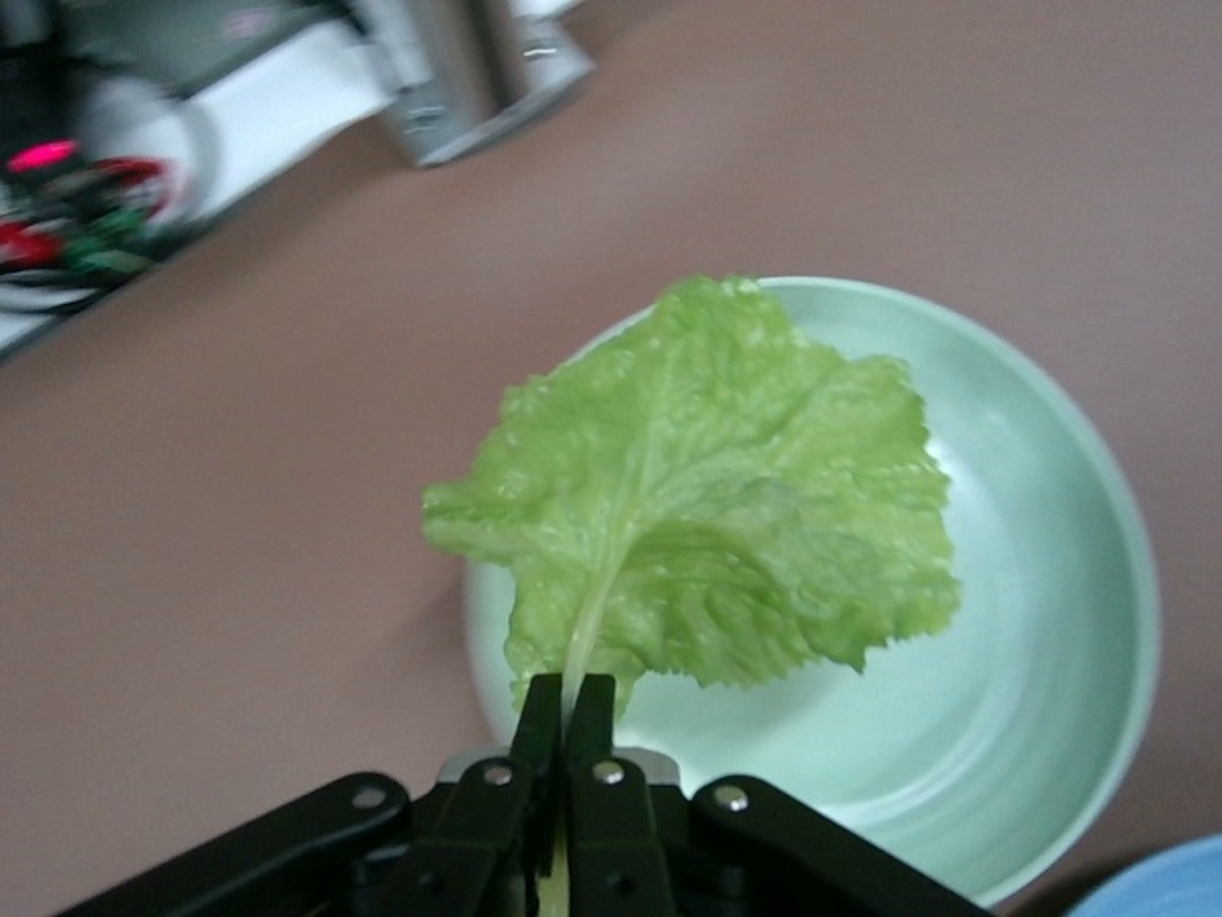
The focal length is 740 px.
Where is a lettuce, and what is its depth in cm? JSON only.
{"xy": [711, 497], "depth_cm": 18.2}
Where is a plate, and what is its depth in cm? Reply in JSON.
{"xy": [982, 740], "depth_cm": 21.2}
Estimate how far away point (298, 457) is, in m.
0.275
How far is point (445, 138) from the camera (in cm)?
30.9
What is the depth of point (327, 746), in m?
0.242
